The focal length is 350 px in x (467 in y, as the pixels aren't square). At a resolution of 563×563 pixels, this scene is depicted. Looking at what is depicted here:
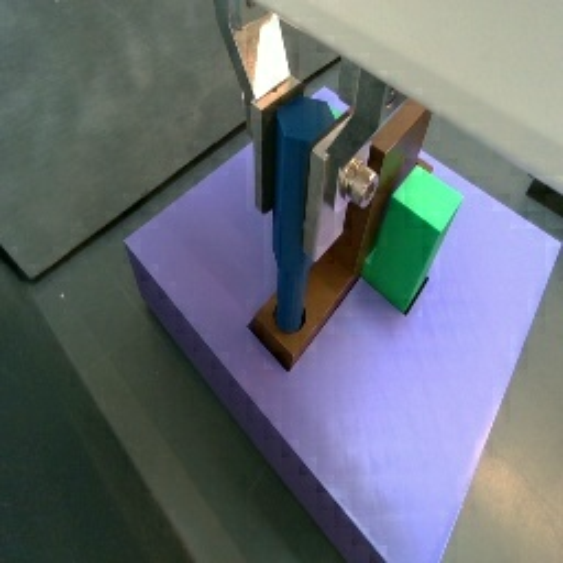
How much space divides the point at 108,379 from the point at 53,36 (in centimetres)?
21.9

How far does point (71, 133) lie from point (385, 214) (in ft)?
0.865

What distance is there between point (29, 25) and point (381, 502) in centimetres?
35.9

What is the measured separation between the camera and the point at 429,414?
0.620ft

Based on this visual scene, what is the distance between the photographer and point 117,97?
12.33 inches

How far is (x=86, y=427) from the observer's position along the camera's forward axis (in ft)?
0.662

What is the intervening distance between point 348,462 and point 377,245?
102 mm

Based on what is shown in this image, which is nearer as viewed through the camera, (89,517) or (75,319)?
(89,517)

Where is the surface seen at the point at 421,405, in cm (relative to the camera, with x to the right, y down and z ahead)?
(8.2, 5.1, 19.1)

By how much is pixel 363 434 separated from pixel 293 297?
6.7 centimetres

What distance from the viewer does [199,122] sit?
36.1 centimetres

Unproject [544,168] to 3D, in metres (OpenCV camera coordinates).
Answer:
(0.046, -0.015, 0.058)

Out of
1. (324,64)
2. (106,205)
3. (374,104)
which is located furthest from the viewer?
(324,64)

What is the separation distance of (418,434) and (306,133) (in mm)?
136

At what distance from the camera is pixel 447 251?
0.815 feet

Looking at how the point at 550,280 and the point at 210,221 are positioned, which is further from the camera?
the point at 550,280

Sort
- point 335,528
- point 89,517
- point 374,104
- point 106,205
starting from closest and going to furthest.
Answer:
point 374,104 < point 89,517 < point 335,528 < point 106,205

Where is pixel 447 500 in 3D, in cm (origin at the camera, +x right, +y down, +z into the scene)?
(8.5, 8.0, 16.8)

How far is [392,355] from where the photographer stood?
0.675ft

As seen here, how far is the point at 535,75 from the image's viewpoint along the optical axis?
0.176ft

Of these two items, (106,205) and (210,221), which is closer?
(210,221)

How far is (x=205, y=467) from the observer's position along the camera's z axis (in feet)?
0.725

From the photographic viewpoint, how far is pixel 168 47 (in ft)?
1.115
